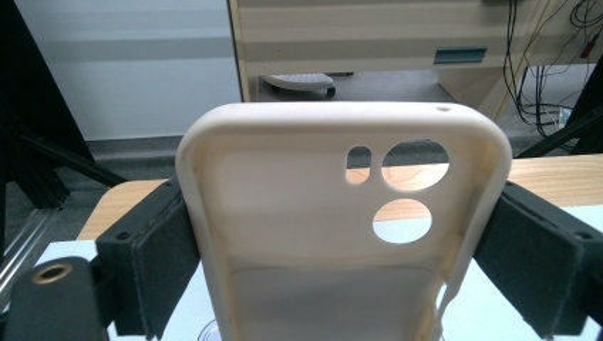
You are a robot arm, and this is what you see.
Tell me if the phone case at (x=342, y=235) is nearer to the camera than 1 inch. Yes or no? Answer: No
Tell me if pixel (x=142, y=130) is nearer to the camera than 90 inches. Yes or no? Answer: Yes
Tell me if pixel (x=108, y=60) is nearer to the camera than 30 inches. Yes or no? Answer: No
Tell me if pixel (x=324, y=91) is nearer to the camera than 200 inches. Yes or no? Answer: Yes
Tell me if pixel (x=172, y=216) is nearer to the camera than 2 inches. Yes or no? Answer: No
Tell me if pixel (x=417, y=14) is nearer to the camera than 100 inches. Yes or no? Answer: Yes
